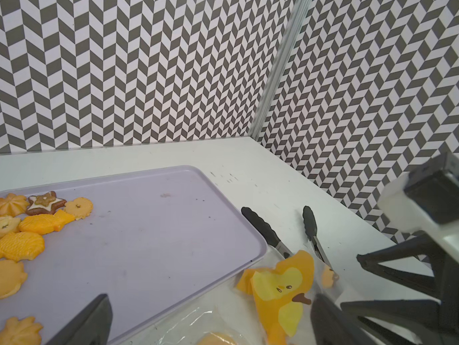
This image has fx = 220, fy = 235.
Distance from the fingertips to the orange fish-shaped cookie located at (17, 247): 30 centimeters.
Relative to my fingers, the lilac tray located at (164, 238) is on my left.
The axial distance from the jaws to the lilac tray is 22 centimeters.
